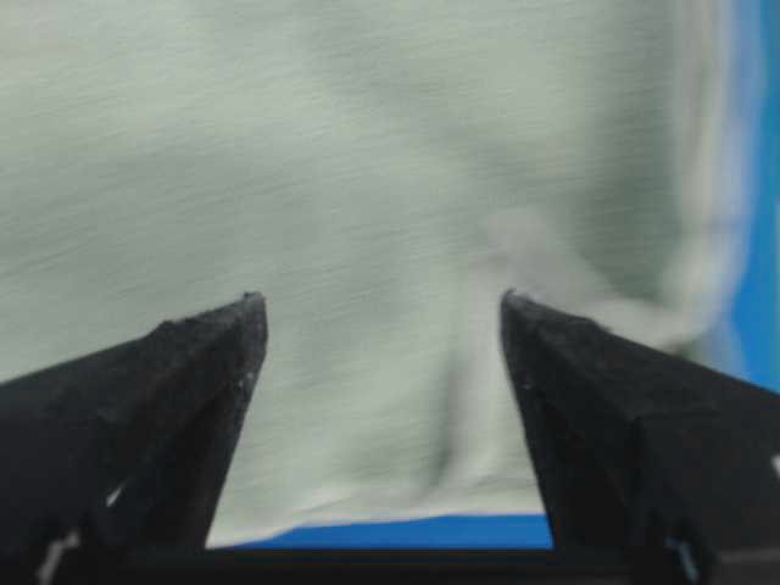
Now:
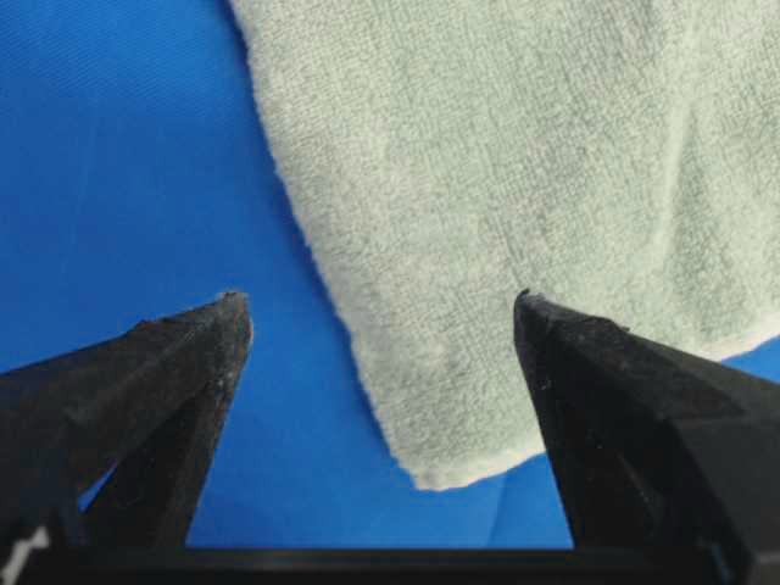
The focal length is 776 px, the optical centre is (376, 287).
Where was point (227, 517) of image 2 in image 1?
out of view
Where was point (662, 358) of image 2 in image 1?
on the gripper
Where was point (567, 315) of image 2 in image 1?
on the gripper
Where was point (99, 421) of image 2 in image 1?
on the gripper
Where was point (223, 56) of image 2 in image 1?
out of view
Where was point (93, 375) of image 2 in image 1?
on the gripper
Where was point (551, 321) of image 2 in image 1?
on the gripper
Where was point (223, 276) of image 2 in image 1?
out of view
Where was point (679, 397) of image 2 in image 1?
on the gripper
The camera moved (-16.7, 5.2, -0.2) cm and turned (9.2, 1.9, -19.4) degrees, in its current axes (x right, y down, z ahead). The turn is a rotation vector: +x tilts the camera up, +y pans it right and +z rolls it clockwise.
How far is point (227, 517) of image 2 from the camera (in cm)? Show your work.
Same point in image 1: out of view, so can't triangulate
Depth ≈ 27.7 cm
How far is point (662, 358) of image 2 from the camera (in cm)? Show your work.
Same point in image 1: it moves with the camera, so can't triangulate
Depth ≈ 11.5 cm
